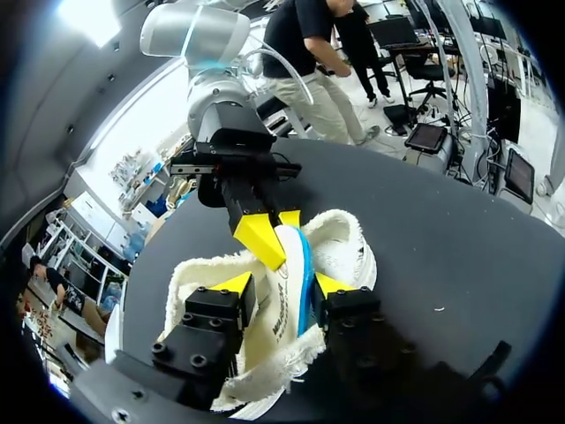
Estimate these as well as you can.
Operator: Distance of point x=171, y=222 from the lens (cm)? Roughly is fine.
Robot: Maybe 50 cm.
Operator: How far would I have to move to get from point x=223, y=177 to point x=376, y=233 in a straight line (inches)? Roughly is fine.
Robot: 6 in
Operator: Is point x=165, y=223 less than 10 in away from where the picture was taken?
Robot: No.
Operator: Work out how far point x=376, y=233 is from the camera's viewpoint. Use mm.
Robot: Around 160 mm.
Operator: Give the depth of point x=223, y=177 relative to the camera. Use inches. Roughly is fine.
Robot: It's 6 in away.
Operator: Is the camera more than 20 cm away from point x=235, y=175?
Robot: No.
